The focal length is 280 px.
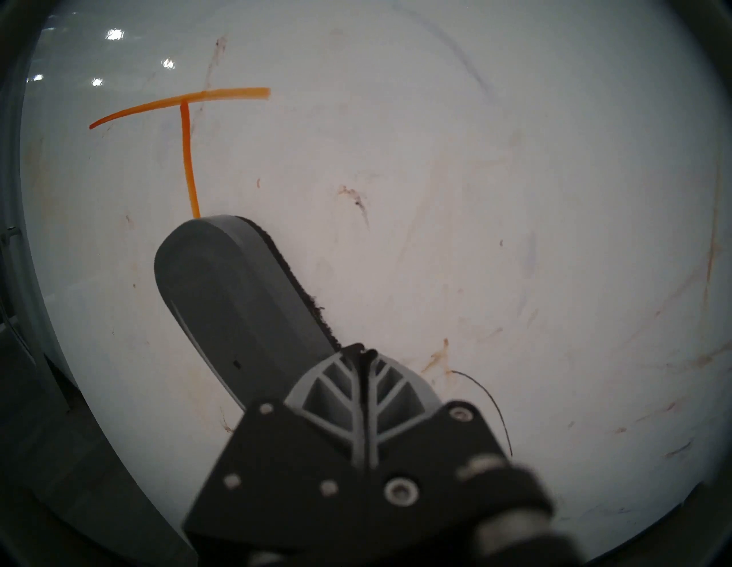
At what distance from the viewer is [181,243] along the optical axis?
0.10m

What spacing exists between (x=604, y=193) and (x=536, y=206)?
0.071 ft

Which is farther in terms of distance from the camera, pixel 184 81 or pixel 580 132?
pixel 184 81

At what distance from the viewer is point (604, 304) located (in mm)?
85

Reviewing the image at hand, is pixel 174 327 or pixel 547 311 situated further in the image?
pixel 174 327

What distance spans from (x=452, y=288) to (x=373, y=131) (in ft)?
0.20

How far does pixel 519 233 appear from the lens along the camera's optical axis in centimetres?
8.6

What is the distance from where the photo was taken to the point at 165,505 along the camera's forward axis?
367 mm

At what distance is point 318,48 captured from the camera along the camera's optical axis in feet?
0.27

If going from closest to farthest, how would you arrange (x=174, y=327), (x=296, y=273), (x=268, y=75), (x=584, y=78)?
(x=584, y=78) < (x=268, y=75) < (x=296, y=273) < (x=174, y=327)

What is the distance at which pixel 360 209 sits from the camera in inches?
3.86

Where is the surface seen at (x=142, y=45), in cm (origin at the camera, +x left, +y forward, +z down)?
(10.1, 9.5, -10.7)

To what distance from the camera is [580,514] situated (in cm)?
12.5

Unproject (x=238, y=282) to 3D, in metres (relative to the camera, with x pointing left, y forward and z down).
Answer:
(0.048, 0.105, 0.002)

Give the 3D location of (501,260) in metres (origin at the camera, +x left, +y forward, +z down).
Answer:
(-0.047, 0.091, -0.006)

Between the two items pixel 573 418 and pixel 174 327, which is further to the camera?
pixel 174 327

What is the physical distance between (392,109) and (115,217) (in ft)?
0.53

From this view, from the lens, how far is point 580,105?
0.219ft

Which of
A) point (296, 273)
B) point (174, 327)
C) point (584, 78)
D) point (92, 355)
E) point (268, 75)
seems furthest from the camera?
point (92, 355)

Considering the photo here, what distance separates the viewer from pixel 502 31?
0.07m

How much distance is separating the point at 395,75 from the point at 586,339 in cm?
11.1

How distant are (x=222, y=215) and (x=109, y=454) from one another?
5.543ft

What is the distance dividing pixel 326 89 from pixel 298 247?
0.06 m
